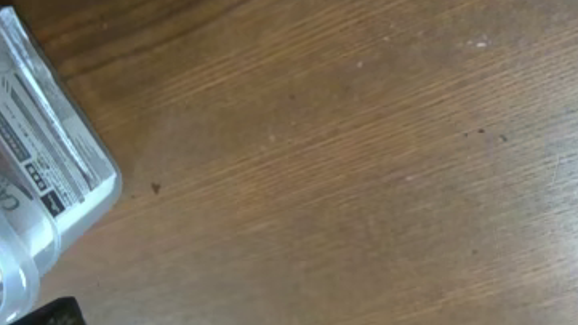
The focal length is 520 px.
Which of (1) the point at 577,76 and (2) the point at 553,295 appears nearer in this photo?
(1) the point at 577,76

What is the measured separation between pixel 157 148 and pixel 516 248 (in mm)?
189

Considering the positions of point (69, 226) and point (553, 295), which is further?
point (553, 295)

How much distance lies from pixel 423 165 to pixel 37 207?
0.550 feet

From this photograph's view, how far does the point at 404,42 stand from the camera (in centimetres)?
23.2

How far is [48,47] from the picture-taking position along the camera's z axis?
0.865 ft

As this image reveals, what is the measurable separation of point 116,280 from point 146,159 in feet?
0.252

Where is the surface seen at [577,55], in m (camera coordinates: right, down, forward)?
(0.130, -0.048, 0.220)

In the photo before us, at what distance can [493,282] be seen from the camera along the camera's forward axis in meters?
0.263

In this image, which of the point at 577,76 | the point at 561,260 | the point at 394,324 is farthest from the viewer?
the point at 394,324

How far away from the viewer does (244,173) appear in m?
0.267

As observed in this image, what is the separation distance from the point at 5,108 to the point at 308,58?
12.8 cm

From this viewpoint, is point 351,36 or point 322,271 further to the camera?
point 322,271

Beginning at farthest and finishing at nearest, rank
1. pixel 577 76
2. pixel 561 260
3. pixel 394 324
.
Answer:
pixel 394 324, pixel 561 260, pixel 577 76

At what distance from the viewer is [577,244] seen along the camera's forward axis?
249 mm

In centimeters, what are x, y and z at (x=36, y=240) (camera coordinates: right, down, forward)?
(-9.3, 2.9, 20.3)

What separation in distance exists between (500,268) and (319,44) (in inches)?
5.73

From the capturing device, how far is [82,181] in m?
0.243

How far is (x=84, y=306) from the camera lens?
311mm

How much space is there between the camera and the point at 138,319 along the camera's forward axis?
0.308m

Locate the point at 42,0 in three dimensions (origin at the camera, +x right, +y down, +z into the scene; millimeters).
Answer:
(-118, -78, 256)

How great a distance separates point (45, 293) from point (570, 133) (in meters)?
0.296

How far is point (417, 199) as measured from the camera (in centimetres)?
25.6
